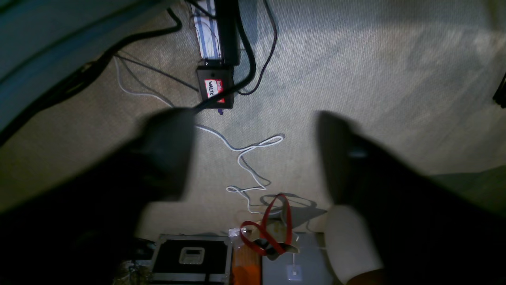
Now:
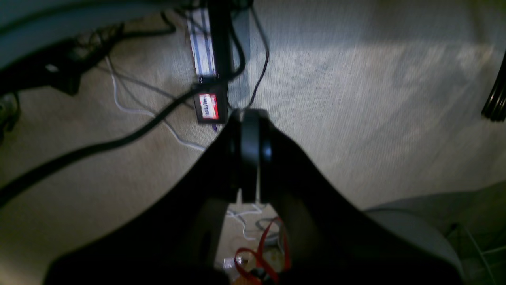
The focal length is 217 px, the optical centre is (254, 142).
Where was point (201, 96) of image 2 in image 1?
[206, 81]
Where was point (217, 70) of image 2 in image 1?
[222, 54]
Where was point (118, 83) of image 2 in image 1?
[121, 65]
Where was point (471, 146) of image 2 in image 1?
[480, 130]
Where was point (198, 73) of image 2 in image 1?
[203, 56]
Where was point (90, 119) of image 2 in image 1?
[96, 102]
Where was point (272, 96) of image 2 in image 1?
[280, 79]
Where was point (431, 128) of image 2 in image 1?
[442, 112]
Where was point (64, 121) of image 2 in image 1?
[70, 103]
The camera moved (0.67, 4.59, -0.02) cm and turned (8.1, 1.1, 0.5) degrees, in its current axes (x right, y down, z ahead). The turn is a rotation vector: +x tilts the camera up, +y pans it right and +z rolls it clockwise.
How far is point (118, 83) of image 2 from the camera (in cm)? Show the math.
Same point in image 1: (121, 65)
Lens distortion: small
Without the rotation = (121, 65) rotated by (-8.1, -1.1, -0.5) degrees = (120, 99)
Disparity in y = 99 - 83 = 16 px
Pixels from centre = 99 - 142 = -43 px
Depth = (focal length * move down - pixels from centre * move ahead) / disparity = (217 * 4.59 - (-43) * (-0.02)) / 16 = (996.03 - 0.86) / 16 = 995.17 / 16 = 62.2 cm
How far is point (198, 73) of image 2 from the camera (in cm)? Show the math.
Same point in image 1: (203, 56)
Lens distortion: small
Without the rotation = (203, 56) rotated by (-8.1, -1.1, -0.5) degrees = (200, 90)
Disparity in y = 90 - 73 = 17 px
Pixels from centre = 90 - 142 = -52 px
Depth = (focal length * move down - pixels from centre * move ahead) / disparity = (217 * 4.59 - (-52) * (-0.02)) / 17 = (996.03 - 1.04) / 17 = 994.99 / 17 = 58.5 cm
